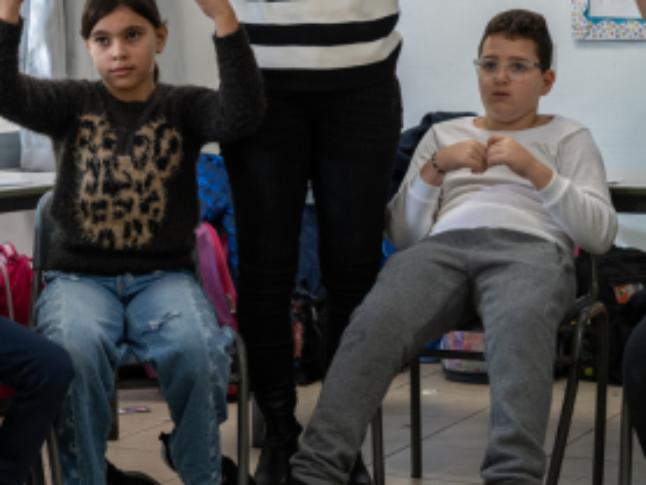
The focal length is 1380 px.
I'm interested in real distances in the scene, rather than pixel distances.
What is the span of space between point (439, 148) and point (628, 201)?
0.40 meters

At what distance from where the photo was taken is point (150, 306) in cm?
234

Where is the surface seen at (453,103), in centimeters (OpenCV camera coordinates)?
(40, -42, 419)

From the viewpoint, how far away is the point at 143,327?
7.59 feet

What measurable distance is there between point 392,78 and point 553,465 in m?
0.74

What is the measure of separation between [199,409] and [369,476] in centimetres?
47

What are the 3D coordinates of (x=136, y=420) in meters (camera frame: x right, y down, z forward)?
(-0.45, 0.42, 3.32)

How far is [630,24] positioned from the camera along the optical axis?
3.92 meters

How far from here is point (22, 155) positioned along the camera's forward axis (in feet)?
13.4

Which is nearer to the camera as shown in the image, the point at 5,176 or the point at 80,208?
the point at 80,208

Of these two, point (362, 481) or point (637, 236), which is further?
point (637, 236)

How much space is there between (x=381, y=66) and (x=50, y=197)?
649 mm

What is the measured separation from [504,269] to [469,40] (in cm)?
187

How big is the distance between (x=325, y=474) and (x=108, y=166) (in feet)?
2.18

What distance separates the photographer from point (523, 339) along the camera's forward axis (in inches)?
88.8

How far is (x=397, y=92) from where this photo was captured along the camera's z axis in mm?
2446

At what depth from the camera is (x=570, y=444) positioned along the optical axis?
122 inches

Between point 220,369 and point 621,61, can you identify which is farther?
point 621,61

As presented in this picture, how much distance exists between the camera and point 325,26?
91.8 inches

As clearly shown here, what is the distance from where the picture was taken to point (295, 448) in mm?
2558

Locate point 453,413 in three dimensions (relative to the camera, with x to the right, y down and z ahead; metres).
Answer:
(0.32, 0.41, 3.41)
